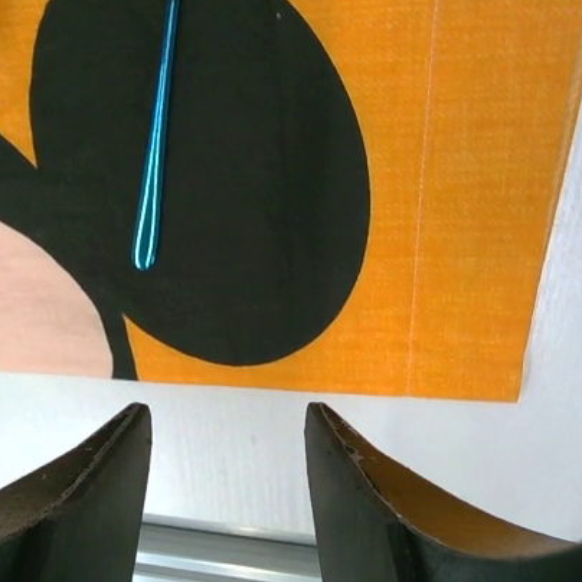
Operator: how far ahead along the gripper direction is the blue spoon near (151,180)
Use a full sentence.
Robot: Ignoring sideways offset, the blue spoon near (151,180) is ahead of the fingertips along the approach axis by 11.5 centimeters.
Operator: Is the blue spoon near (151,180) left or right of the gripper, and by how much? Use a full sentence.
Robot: The side offset from the fingertips to the blue spoon near (151,180) works out to 3.2 centimeters left.
